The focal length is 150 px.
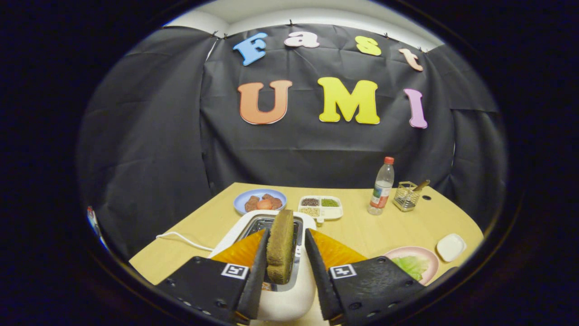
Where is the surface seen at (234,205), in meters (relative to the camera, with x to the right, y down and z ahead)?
(-0.213, 0.168, 0.480)

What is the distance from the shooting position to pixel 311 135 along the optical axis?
761 mm

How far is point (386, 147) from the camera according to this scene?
730mm

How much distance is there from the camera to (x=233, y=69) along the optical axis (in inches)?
25.93

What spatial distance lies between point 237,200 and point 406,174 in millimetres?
1008

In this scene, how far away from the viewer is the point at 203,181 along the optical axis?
77.6 centimetres

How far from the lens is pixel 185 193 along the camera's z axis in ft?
2.12

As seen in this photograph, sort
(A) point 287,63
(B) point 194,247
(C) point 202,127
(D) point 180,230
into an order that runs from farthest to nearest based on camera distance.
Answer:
(C) point 202,127, (A) point 287,63, (D) point 180,230, (B) point 194,247

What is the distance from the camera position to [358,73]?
63.0 centimetres

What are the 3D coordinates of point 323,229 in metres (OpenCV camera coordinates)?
(0.091, 0.223, 0.397)

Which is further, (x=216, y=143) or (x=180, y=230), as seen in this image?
(x=216, y=143)

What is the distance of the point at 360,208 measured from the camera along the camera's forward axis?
49.8cm

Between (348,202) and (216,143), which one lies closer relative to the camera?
(348,202)

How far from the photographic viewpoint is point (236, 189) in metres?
0.72

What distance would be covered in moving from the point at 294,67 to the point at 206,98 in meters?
0.57

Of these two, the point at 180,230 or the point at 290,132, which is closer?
the point at 180,230

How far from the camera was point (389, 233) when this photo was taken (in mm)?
319

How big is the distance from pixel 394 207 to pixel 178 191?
106.0 centimetres

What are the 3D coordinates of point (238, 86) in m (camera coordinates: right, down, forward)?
(-0.327, -0.534, 0.699)

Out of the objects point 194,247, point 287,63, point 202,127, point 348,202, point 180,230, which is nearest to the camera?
point 194,247

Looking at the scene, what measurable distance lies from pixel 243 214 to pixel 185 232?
0.751 ft

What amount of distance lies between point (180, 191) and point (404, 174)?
1.37 m

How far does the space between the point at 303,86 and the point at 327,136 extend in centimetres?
35.4
